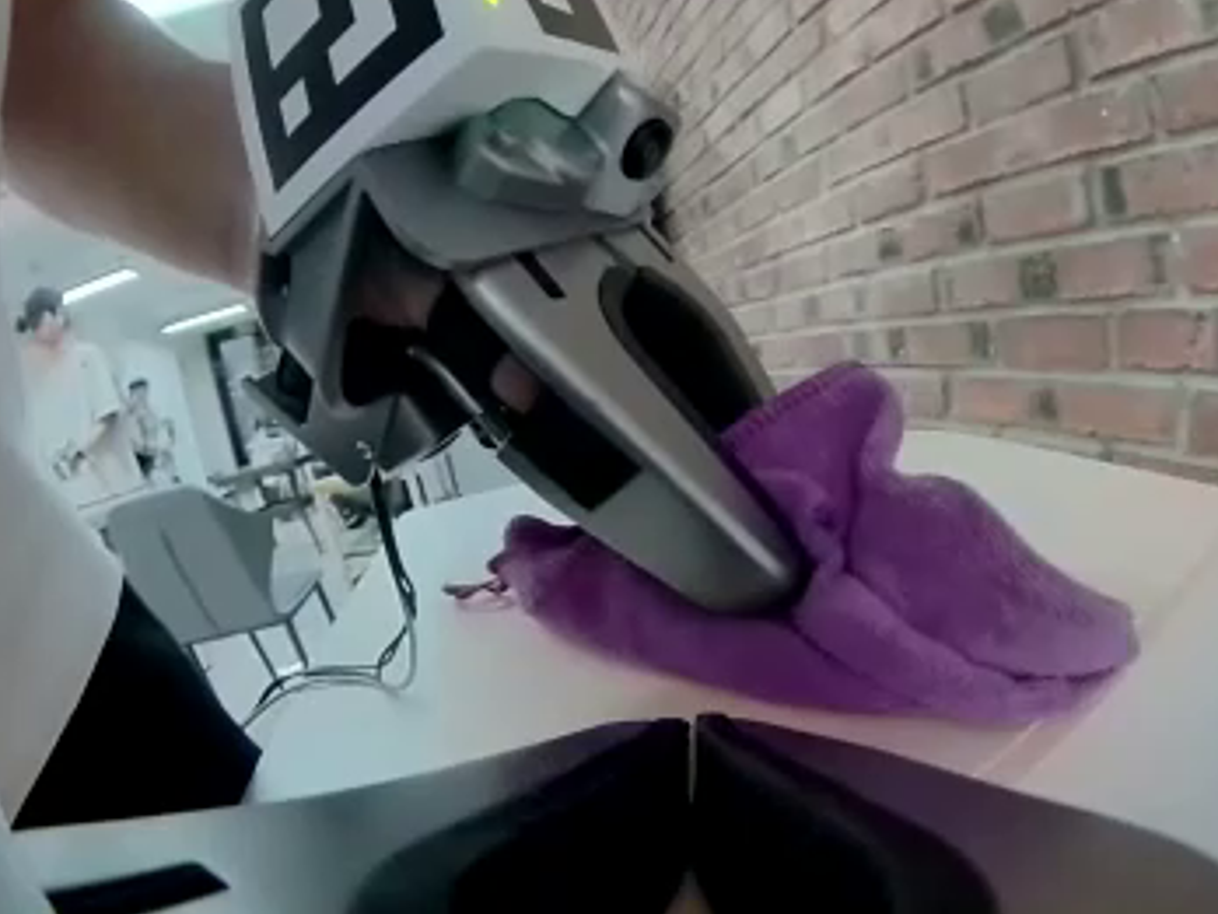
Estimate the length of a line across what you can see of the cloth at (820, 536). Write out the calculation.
Physical span ≈ 9.4 cm
Opposite edges: (802, 705), (840, 367)
Span in pixels = √((840 - 802)² + (705 - 367)²) = 340 px
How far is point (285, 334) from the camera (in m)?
0.12
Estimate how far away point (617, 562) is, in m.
0.15
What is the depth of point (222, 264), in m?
0.14
